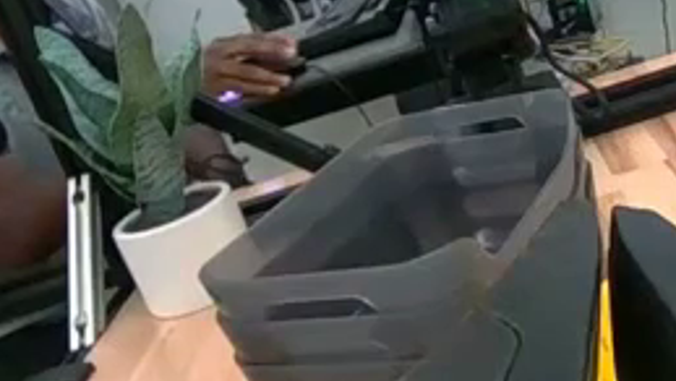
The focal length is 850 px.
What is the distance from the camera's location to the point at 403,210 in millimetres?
555

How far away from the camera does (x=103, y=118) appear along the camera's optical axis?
71.8 centimetres

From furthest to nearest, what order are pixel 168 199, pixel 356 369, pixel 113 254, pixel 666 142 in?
pixel 113 254
pixel 168 199
pixel 666 142
pixel 356 369

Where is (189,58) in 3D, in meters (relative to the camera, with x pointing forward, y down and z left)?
(0.724, -0.109, 0.117)

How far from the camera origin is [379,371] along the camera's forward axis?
0.374 meters

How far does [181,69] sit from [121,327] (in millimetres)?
210

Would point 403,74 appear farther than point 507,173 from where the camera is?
Yes

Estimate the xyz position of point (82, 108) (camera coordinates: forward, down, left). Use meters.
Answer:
(0.730, -0.068, 0.197)

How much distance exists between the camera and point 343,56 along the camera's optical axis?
1122 mm

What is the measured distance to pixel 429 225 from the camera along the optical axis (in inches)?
22.14

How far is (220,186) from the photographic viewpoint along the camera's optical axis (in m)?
0.773

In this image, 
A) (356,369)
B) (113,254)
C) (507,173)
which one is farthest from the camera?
(113,254)

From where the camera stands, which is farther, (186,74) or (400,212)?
(186,74)

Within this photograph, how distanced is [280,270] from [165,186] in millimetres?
305

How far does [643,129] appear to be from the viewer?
2.348 feet

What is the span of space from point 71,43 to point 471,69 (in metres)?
0.332

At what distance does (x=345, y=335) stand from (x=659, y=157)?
38.2cm

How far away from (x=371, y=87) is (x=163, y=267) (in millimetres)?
468

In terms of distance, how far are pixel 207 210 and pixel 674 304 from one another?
2.189 feet

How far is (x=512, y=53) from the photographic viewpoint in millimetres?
744

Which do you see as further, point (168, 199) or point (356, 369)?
point (168, 199)

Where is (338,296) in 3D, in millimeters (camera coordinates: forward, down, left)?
(370, 43, -2)

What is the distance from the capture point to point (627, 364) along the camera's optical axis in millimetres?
90
